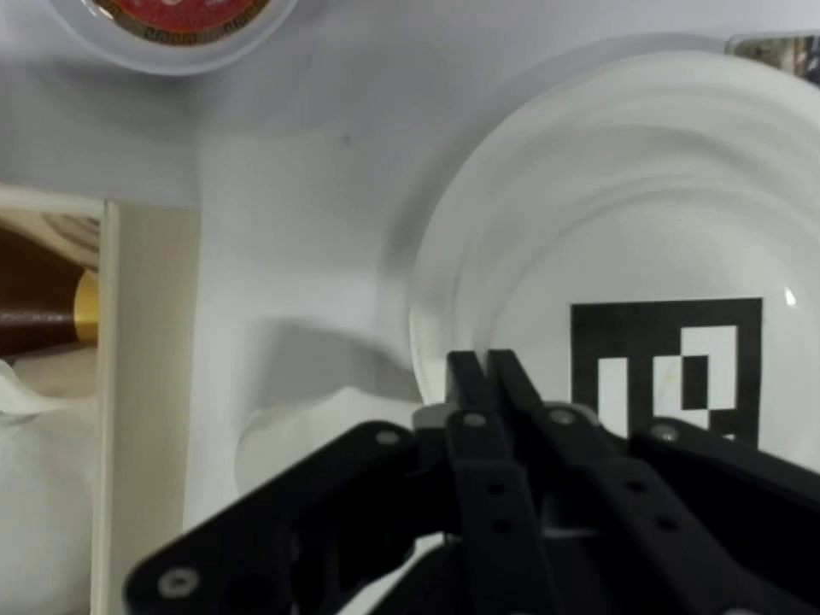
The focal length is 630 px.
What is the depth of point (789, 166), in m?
0.189
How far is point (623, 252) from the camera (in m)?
0.201
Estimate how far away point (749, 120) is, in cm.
18.4
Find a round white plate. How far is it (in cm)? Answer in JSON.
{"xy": [684, 182], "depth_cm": 19.4}
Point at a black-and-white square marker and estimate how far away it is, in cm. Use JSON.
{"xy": [664, 353], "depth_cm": 20.6}
